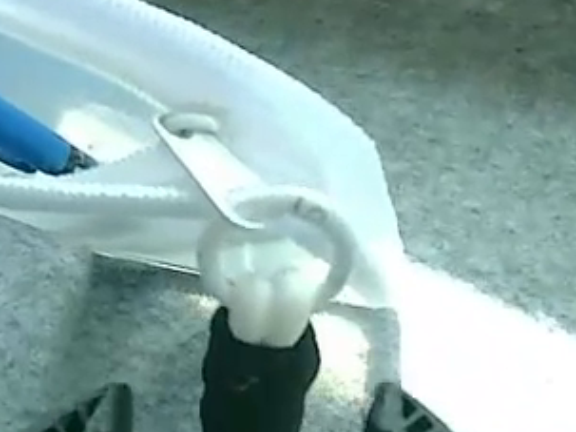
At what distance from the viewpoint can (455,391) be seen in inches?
11.38

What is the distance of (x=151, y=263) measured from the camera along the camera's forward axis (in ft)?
1.118

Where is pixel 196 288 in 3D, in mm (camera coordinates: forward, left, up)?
(330, 35, -28)

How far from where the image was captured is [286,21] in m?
0.482

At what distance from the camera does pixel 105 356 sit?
12.04 inches

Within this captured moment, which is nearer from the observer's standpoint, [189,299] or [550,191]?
[189,299]

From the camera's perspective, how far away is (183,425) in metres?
0.282

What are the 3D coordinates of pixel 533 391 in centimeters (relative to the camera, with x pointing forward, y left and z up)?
(28.8, -7.9, -5.7)

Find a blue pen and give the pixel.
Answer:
[2,128]

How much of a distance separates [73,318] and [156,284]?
35mm

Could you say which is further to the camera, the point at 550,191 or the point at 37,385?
the point at 550,191

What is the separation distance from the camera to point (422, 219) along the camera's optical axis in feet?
1.162

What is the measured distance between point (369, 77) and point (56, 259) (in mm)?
183

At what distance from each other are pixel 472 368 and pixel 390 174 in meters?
0.108

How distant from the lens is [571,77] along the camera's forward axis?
1.387 ft

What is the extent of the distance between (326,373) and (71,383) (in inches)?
3.55

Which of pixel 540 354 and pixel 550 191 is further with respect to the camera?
pixel 550 191

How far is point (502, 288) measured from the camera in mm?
324
